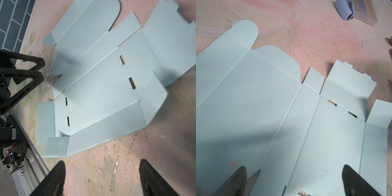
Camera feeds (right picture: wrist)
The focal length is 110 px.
The three-part move needed to put the fingertips on the sheet at pixel (259, 110) is 0.05 metres to the left, 0.01 metres up and 0.09 metres forward.
